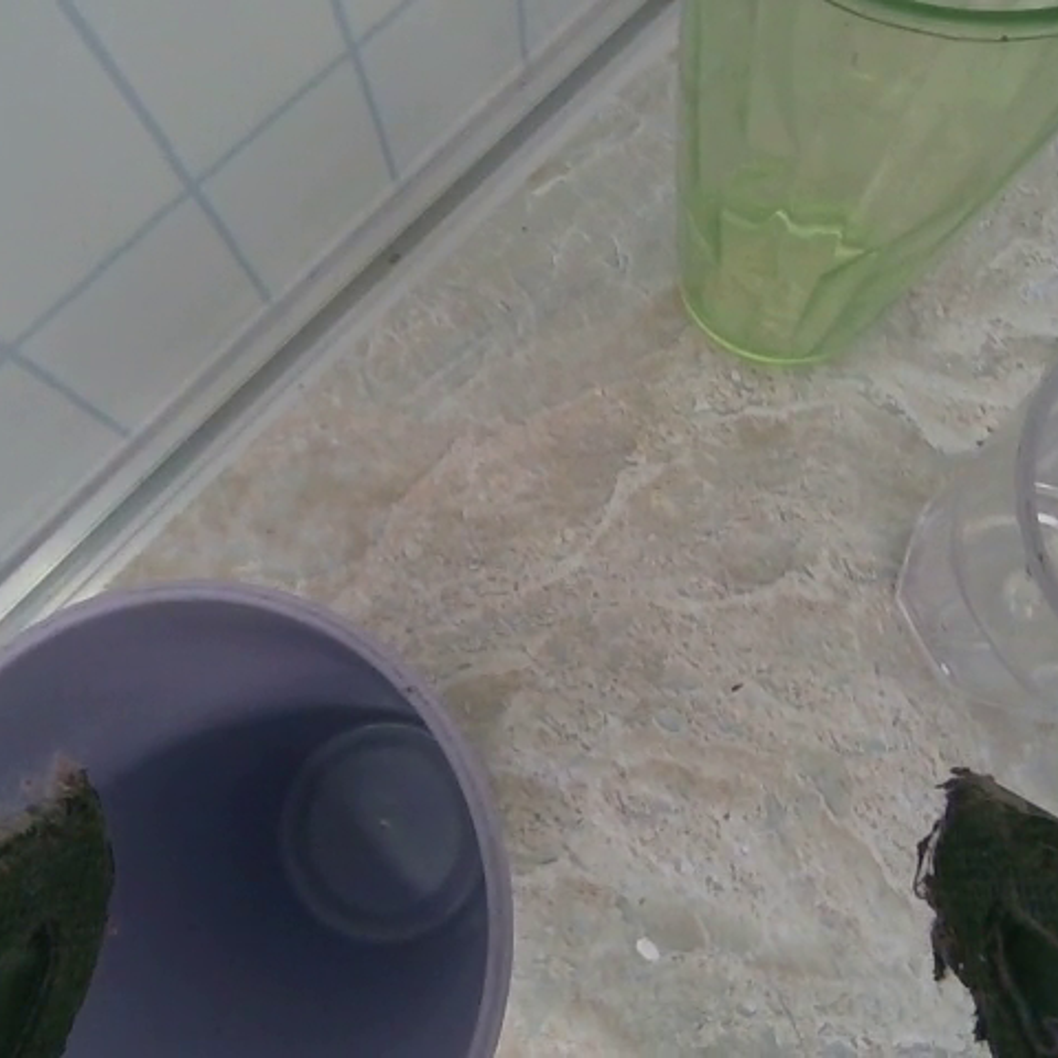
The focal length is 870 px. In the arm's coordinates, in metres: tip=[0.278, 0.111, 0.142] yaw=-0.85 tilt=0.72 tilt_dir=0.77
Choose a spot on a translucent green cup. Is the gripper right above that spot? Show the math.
Translucent green cup: at (849, 126)
Going straight down, the gripper lands at: (547, 782)
Offset right in the picture ~ 0.055 m
Offset up in the picture ~ 0.106 m
Picture right, in the arm's axes = (cos(yaw), sin(yaw)) = (cos(-0.85), sin(-0.85)) = (0.660, -0.751)
Picture up, in the arm's axes = (-sin(yaw), cos(yaw)) = (0.751, 0.660)
Move = offset right * picture right + offset up * picture up = 0.055 * (0.660, -0.751) + 0.106 * (0.751, 0.660) = (0.116, 0.029) m
New position = tip + move = (0.278, 0.111) + (0.116, 0.029) = (0.394, 0.140) m
Length of the move = sqrt(0.116**2 + 0.029**2) = 0.120 m
Lined up (within 0.02 m)? 0.120 >= 0.02, so no
